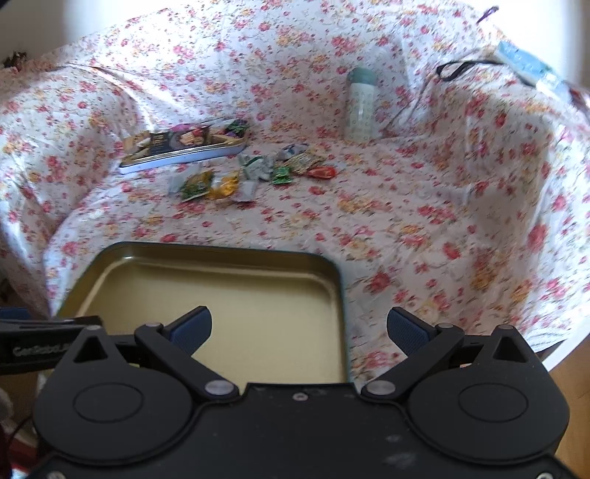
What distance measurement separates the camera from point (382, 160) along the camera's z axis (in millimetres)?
515

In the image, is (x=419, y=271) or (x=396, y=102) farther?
(x=396, y=102)

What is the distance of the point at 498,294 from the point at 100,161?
0.795 metres

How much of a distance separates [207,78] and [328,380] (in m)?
0.668

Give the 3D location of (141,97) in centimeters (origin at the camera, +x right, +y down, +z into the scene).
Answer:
(-42.8, -38.4, 56.5)

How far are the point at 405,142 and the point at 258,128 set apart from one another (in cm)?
37.5

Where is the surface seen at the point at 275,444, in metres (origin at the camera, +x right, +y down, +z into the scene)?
(-0.005, 0.037, 0.040)

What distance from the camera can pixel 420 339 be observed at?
0.304ft

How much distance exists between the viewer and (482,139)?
12.21 inches

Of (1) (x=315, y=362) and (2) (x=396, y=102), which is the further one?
(2) (x=396, y=102)

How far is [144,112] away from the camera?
596 millimetres

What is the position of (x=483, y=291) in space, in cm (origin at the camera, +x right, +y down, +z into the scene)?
(22.8, 6.2, 28.8)

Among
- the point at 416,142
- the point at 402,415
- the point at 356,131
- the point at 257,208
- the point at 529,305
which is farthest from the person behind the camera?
the point at 356,131

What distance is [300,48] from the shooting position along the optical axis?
495 millimetres

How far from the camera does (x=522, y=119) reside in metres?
0.225

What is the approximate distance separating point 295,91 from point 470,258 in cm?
54.8

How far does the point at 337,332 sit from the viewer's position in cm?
25.0

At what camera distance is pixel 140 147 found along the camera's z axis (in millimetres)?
499

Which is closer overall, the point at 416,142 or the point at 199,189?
the point at 199,189

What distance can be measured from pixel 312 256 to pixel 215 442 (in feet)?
0.857

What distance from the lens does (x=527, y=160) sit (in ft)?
0.743

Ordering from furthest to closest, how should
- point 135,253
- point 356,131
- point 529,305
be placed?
1. point 356,131
2. point 135,253
3. point 529,305

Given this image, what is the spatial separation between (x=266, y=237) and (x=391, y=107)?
47.6 centimetres
